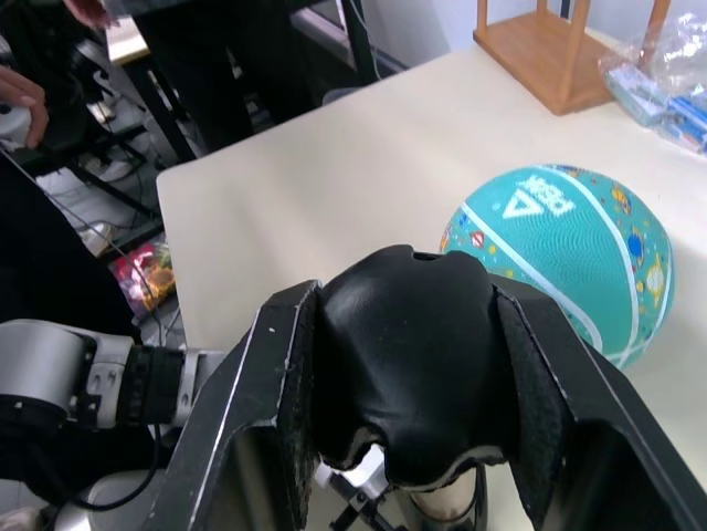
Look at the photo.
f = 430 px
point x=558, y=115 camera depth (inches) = 23.7
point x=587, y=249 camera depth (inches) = 10.8
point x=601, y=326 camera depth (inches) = 10.9
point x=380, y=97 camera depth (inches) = 29.7
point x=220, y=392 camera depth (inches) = 2.4
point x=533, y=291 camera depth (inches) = 3.2
